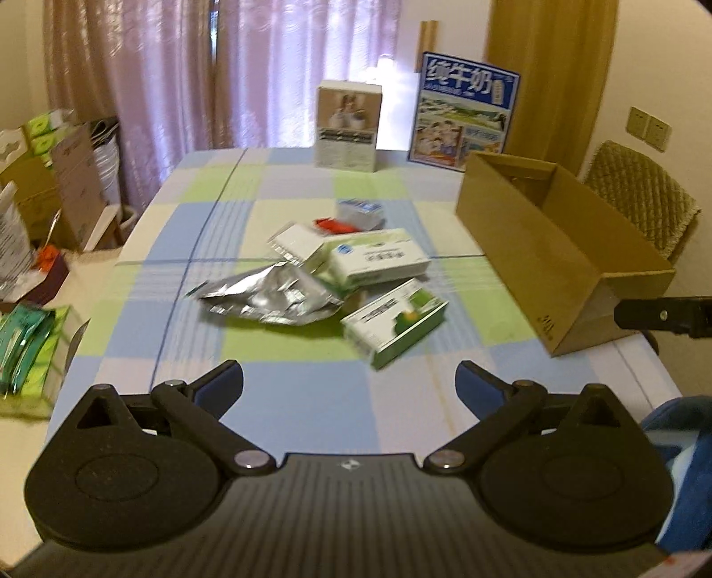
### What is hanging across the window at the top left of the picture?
It is a pinkish-purple patterned curtain.

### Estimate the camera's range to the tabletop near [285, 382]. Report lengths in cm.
Approx. 30.6 cm.

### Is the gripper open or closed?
The gripper is open, with its two fingers spread well apart.

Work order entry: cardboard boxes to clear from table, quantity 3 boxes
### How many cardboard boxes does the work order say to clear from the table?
The work order says to clear 3 boxes.

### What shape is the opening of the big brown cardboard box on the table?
Rectangular

